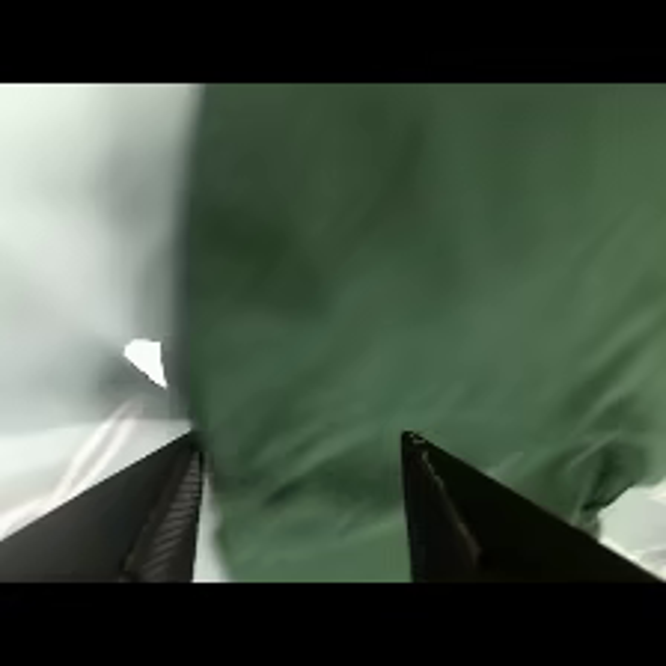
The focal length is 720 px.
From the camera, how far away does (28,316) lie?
133mm

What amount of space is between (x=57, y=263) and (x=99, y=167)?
0.064 feet

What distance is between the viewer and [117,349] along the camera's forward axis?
0.487ft

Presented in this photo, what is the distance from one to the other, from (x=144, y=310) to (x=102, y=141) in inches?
1.47

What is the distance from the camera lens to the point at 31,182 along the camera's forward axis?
0.119 meters

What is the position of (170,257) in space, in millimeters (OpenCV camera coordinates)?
(-28, -17, 142)

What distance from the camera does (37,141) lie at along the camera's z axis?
11.6cm

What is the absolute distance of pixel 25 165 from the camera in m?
0.117

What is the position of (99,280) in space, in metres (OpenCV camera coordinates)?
(-0.040, -0.012, 0.137)

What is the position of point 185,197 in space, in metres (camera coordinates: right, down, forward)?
(-0.024, -0.028, 0.136)

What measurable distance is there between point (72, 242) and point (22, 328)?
0.065ft

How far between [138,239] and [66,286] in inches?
0.63

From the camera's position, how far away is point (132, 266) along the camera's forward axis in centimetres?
13.9

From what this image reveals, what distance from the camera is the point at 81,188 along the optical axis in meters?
0.124

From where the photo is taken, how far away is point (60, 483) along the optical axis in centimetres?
16.1

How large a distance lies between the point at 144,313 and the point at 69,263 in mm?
20

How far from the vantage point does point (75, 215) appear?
0.127 meters

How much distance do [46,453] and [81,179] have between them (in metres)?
0.063
